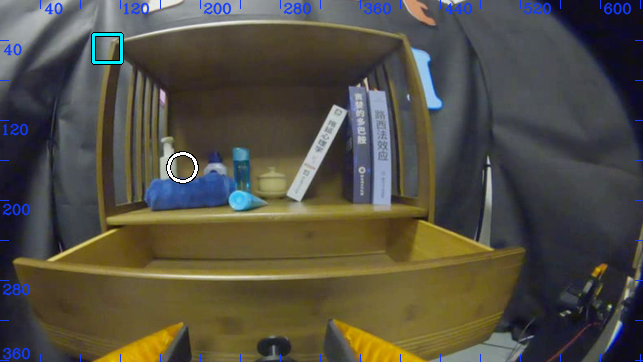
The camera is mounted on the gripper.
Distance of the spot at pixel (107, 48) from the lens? 60.0 cm
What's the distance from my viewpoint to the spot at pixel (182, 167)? 67.8 cm
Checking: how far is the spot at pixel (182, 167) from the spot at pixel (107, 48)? 61.3 cm
